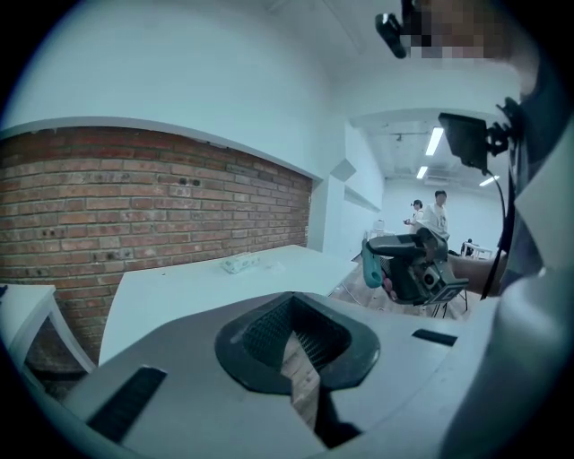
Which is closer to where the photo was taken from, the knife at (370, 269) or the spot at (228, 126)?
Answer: the knife at (370, 269)
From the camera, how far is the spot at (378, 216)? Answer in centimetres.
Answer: 460.9 cm
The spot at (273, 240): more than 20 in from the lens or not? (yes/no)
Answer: yes
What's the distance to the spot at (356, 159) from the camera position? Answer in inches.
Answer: 50.9 in
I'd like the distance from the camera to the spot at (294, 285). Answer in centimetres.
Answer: 54.1 cm
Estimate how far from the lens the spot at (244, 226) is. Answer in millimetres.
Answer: 860 mm
